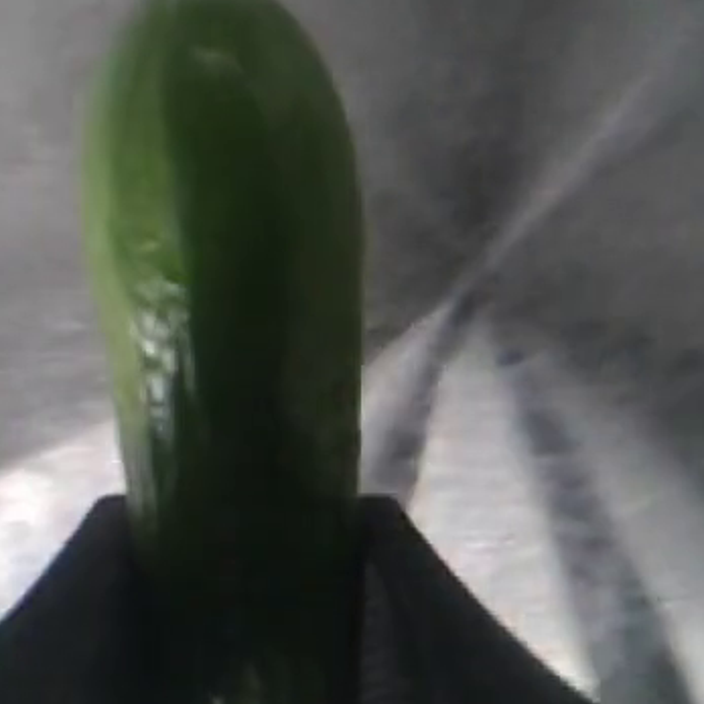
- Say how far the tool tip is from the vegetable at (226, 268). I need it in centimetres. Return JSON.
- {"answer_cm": 4.4}
